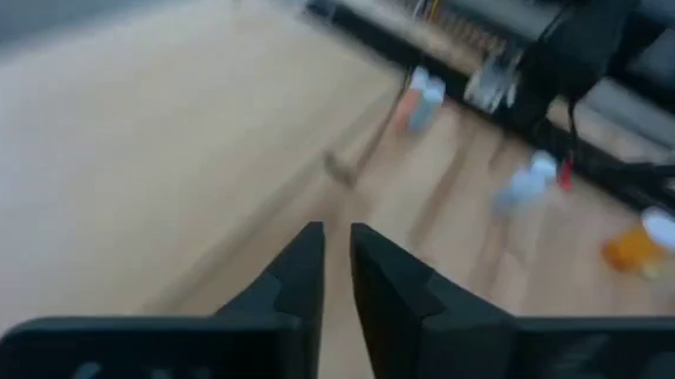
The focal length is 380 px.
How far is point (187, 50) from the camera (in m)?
0.487
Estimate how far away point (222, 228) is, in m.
0.352
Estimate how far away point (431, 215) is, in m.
0.418
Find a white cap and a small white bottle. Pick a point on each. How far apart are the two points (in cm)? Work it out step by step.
White cap: at (658, 221), depth ≈ 40.7 cm
Small white bottle: at (532, 178), depth ≈ 41.4 cm
Gap in the image plane ≈ 14.0 cm
Depth gap = 41.4 - 40.7 = 0.7 cm
Total distance = sqrt(gap in the image plane^2 + depth gap^2) = sqrt(14.0^2 + 0.7^2) = 14.0 cm
